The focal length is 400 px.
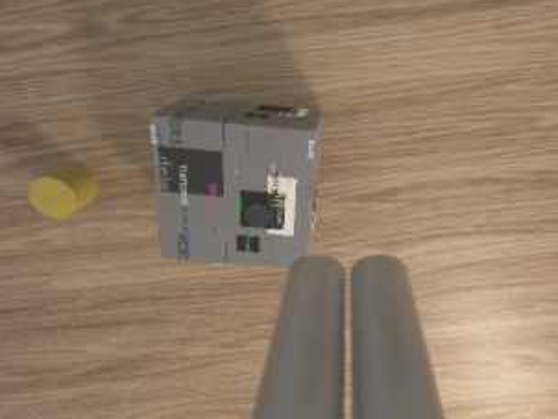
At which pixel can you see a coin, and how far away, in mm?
(257, 215), 308 mm

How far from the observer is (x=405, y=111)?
1.029 ft

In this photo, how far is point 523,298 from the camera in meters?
0.38

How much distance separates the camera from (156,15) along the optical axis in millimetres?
318

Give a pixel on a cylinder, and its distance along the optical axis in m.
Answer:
(63,191), 0.368 m

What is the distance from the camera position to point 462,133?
31.3 centimetres

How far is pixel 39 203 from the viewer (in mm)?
378

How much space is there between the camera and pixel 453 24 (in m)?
0.28

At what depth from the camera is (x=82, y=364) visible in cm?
50.8

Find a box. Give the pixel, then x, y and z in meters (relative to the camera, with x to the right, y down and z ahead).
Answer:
(231, 176), at (-0.030, -0.027, 0.300)

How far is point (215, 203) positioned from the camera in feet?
1.03
